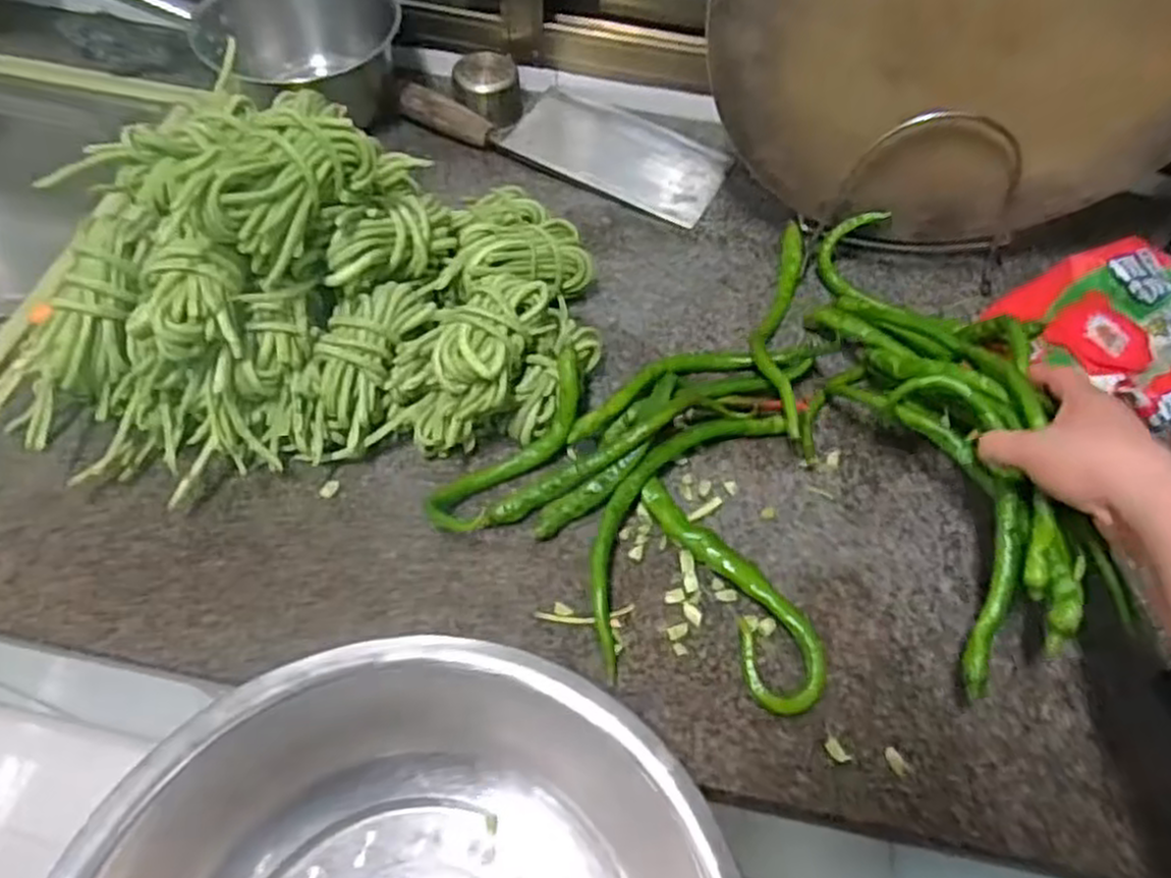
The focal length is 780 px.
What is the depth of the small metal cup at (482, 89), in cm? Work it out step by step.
Opposite edges: (494, 52), (494, 126)
True size ~ 6.9 cm
Size in the image = 126 - 52 = 74 px
Depth = focal length * true size / size in the image = 780 * 6.9 / 74 = 72.7 cm
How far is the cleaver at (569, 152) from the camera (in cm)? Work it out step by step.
Opposite edges: (405, 82), (711, 202)
True size ~ 30.5 cm
Size in the image = sqrt((711 - 405)**2 + (202 - 82)**2) = 329 px
Depth = focal length * true size / size in the image = 780 * 30.5 / 329 = 72.3 cm
